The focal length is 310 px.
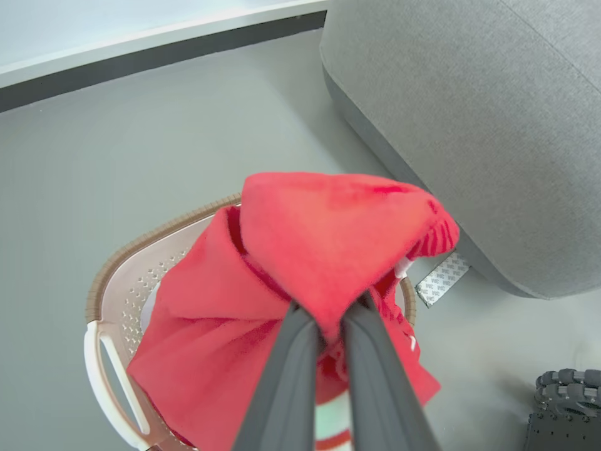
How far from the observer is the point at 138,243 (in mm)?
312

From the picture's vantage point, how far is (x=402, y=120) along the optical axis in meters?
0.44

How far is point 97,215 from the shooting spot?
1.555ft

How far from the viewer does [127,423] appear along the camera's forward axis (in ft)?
0.73

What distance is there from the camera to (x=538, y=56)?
295mm

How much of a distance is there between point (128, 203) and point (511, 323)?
672 millimetres

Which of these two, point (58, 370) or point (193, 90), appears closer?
point (58, 370)

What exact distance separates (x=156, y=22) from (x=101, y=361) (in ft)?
1.86

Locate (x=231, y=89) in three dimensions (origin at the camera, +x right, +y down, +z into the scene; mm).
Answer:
(-137, -270, 630)

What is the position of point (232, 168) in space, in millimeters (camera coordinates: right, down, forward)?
(-118, -100, 549)

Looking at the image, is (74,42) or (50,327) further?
(74,42)

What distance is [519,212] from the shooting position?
0.36 m

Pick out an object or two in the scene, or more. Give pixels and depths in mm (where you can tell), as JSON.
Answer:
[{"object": "basket", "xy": [111, 275], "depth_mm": 297}, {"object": "floor", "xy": [47, 157], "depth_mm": 503}, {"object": "seat", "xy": [518, 124], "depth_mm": 320}, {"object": "red clothing", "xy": [330, 232]}]

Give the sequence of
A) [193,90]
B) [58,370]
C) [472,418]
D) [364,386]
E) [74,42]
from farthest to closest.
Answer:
[193,90], [74,42], [472,418], [58,370], [364,386]

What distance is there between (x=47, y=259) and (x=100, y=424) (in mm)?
233

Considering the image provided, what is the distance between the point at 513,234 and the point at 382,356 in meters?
0.41

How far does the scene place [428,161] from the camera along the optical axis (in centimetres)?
44.0

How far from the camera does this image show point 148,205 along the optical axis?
1.620ft
